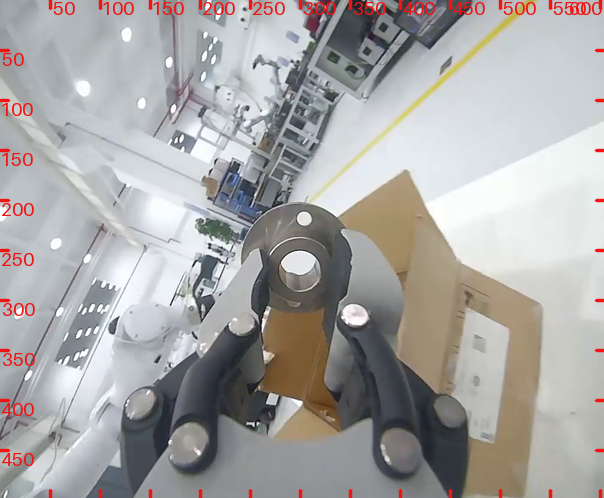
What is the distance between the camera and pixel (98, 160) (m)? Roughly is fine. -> Approximately 5.5 meters
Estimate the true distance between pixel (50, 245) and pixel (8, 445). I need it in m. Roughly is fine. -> Approximately 4.5 meters
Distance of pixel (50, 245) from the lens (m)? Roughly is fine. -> Approximately 6.1 meters
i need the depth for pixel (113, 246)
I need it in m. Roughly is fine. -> Approximately 7.1 meters
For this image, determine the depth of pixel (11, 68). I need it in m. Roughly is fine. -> Approximately 3.7 meters
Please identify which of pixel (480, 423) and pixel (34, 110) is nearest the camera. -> Pixel (480, 423)
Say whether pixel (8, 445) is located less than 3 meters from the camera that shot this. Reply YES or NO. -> NO
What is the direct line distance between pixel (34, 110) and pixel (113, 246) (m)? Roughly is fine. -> Approximately 3.6 meters
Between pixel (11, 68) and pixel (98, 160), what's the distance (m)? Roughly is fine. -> Approximately 2.0 meters
